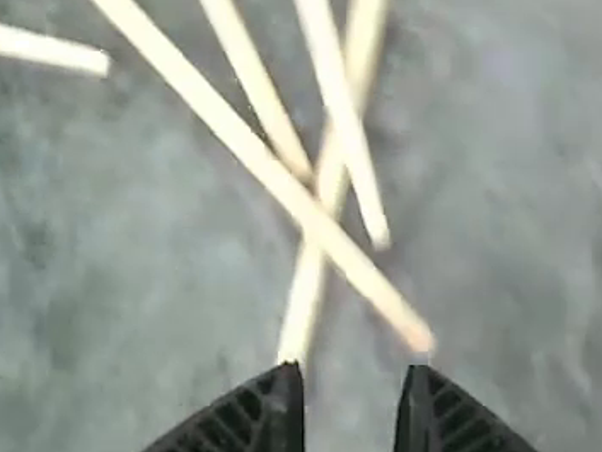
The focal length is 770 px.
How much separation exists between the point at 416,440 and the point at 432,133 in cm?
7.8

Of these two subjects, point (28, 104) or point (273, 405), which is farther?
point (28, 104)

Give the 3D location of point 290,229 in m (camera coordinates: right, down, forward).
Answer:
(-0.002, 0.001, 0.172)

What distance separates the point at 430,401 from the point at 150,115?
8.9 centimetres

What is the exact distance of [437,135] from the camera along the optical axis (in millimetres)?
169

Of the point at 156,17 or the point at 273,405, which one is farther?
the point at 156,17

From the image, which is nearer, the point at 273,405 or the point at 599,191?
the point at 273,405

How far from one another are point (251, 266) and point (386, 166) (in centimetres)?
3.8

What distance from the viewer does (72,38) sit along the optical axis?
6.65 inches

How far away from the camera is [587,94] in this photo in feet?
0.549

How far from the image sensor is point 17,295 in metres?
0.175

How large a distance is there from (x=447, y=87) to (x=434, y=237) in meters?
0.033

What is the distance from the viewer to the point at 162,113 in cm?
17.0

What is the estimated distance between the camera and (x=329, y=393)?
17.7 cm

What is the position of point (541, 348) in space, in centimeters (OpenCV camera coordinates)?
(5.6, 2.9, 17.4)

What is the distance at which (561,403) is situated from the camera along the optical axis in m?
0.175

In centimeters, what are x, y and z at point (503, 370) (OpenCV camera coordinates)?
(4.7, 3.4, 17.5)

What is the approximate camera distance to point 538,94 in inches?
6.60

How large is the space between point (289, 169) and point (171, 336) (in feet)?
0.152

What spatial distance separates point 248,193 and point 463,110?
0.051 metres

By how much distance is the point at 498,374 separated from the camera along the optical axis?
0.175 m
